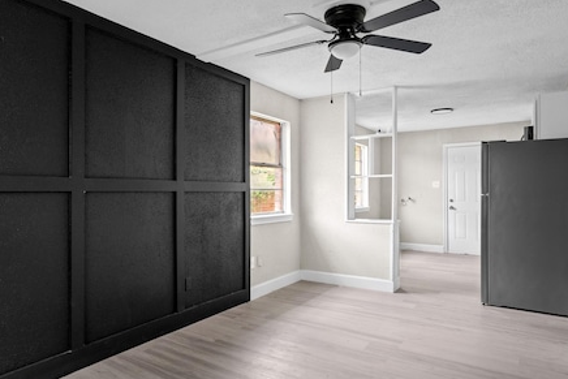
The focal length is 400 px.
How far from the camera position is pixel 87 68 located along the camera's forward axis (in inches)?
105

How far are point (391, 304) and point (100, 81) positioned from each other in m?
3.55

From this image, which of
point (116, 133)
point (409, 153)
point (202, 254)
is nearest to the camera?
point (116, 133)

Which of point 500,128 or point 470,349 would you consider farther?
point 500,128

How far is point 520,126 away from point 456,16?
531cm

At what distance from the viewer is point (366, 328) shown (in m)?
3.60

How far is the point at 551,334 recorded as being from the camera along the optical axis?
142 inches

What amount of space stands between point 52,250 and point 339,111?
3.77 m

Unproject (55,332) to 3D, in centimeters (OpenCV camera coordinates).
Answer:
(-147, 92, 246)

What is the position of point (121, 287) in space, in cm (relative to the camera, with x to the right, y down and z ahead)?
(-122, 73, 292)

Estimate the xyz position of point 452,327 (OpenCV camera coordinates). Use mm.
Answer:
(1472, 1220, 3717)

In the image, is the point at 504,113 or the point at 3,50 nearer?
the point at 3,50

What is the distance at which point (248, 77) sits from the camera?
437 centimetres

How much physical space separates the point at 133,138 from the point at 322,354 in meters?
2.17

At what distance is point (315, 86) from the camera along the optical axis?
4775 mm

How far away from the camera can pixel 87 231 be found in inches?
105

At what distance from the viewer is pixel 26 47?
232 centimetres

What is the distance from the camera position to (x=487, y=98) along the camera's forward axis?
5.51 m

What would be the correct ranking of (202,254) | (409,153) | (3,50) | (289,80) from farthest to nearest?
(409,153)
(289,80)
(202,254)
(3,50)

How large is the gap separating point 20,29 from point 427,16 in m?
2.67

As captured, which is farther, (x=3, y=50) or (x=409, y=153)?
(x=409, y=153)

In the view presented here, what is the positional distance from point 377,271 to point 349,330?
1578 mm

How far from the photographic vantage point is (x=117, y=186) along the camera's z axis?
2.87 m
